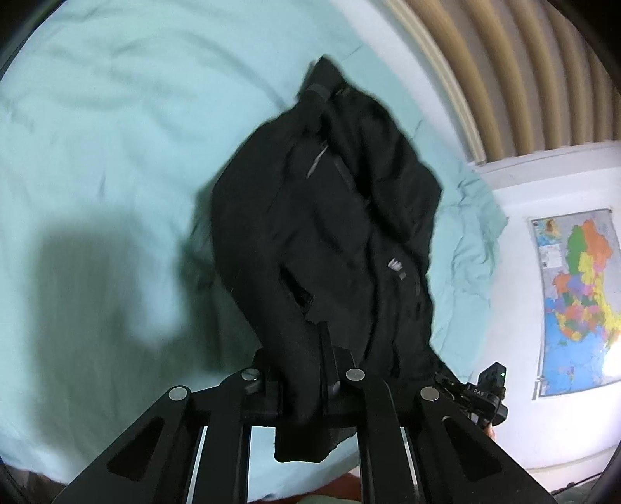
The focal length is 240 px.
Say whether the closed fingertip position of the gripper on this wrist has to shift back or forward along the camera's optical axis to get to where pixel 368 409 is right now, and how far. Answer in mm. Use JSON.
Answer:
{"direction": "back", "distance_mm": 73}

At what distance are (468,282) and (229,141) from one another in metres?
0.879

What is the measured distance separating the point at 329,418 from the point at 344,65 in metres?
0.582

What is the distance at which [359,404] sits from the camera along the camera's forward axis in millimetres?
66

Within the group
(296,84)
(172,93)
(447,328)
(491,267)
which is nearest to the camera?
(172,93)

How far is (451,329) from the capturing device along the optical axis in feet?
2.096

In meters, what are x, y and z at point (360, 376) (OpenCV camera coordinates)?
(0.018, 0.039, 0.075)

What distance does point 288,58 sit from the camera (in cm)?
21.1

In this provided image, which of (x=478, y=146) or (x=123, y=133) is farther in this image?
(x=478, y=146)

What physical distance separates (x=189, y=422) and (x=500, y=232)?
57.57 inches

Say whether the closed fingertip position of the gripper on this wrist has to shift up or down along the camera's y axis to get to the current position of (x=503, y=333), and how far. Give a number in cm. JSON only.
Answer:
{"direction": "down", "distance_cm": 30.3}

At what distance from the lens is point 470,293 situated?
726 millimetres

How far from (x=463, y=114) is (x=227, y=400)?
123.0cm

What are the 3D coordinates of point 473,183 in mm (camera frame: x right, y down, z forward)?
(817, -405, 937)

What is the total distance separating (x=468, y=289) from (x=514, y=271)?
518mm

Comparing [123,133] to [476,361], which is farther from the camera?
[476,361]

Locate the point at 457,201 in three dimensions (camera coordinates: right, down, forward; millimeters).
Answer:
(643, -271, 868)

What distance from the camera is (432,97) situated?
748 millimetres

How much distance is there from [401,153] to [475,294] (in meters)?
0.690

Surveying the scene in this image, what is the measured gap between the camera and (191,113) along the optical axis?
11.8 cm

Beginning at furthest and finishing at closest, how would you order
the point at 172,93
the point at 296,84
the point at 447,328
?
the point at 447,328 → the point at 296,84 → the point at 172,93

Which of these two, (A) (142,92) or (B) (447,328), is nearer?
(A) (142,92)

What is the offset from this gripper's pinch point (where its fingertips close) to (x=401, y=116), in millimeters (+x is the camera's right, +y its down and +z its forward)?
(301, -517, 499)

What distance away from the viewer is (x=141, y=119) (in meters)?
0.092

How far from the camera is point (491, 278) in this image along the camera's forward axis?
82.5cm

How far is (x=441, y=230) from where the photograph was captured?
704mm

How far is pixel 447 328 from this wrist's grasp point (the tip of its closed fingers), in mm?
666
